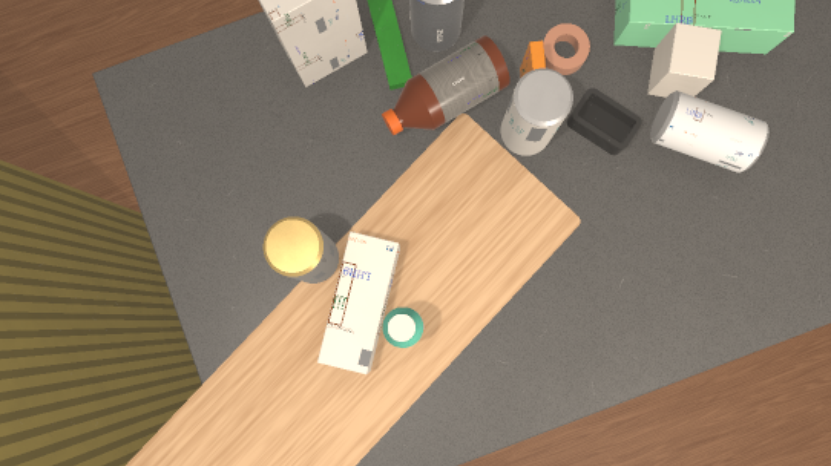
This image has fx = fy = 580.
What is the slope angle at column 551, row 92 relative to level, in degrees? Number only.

0

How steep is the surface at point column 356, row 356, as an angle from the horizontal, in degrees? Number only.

0

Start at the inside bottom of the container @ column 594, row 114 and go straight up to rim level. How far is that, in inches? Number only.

0.9

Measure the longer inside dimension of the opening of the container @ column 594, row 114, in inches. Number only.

2.7

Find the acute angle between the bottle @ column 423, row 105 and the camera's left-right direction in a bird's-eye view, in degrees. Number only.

31

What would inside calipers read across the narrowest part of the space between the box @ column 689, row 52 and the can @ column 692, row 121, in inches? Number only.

0.3

